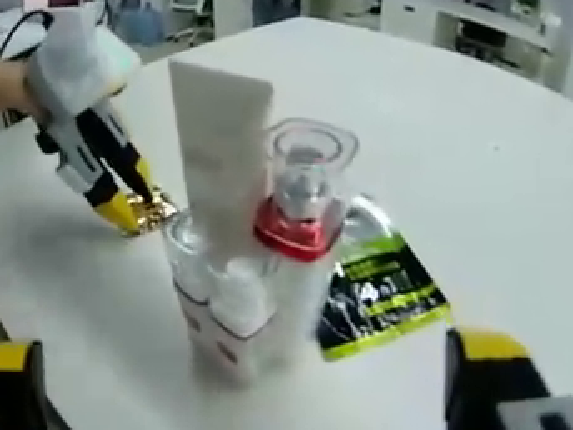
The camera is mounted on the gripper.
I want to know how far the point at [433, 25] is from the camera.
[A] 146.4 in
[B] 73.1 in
B
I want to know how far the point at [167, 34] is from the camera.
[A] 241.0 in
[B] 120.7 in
B
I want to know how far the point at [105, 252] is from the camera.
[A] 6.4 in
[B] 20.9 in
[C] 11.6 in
C
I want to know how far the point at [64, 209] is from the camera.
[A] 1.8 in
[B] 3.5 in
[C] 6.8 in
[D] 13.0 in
D
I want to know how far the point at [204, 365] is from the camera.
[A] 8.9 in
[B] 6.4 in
A
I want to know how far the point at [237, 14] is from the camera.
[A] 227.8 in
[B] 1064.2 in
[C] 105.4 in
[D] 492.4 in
C
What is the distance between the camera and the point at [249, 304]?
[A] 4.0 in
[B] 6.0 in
B
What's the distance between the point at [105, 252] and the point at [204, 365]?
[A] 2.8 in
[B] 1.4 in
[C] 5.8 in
C
